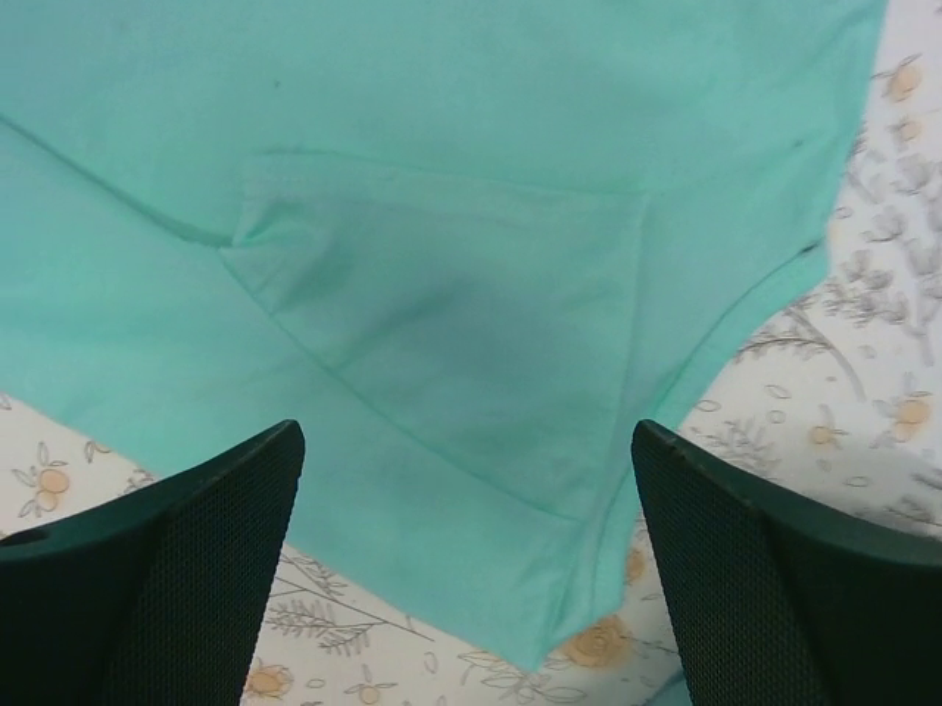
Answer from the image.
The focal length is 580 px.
Suppose the image is mirrored so that its left and right trade places. Is the floral-printed table cover at (822, 405) then on the left or right side?
a. right b. left
b
If this photo were placed immediately to the right of another photo, would the floral-printed table cover at (822, 405) be closer to the join than to this photo's outer edge?
a. yes b. no
b
